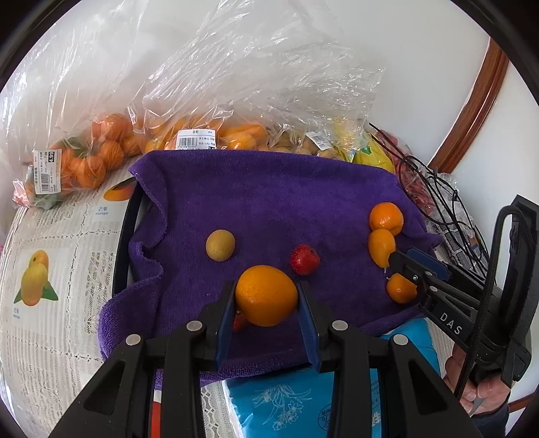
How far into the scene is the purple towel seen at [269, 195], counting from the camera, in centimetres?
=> The purple towel seen at [269, 195] sits about 22.9 cm away.
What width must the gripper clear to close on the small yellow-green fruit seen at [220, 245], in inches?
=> Close to 0.9 in.
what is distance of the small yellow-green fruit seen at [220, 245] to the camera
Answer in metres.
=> 0.158 m or so.
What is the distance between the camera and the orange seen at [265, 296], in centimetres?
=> The depth is 9.9 cm.
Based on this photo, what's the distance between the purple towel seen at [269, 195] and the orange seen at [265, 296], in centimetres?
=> Just about 14.9 cm.
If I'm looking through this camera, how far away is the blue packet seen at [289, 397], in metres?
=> 0.077 m, roughly.
